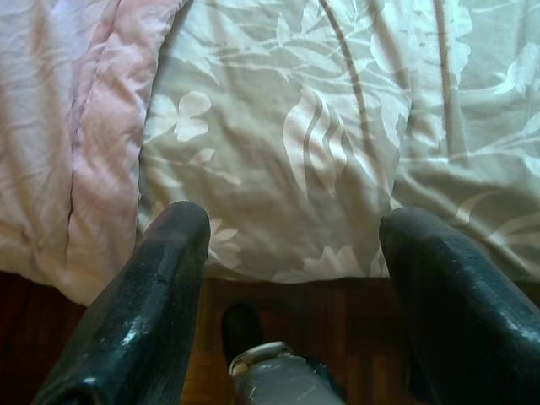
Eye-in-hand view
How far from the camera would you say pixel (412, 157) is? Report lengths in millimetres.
That's 267 millimetres.
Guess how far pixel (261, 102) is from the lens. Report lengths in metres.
About 0.27 metres from the camera.
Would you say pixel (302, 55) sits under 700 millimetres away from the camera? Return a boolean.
True
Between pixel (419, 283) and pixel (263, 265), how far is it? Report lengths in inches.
Approximately 9 inches.
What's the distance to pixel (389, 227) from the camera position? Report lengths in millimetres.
Depth: 97 millimetres.
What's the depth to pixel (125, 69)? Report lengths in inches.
Depth: 10 inches.
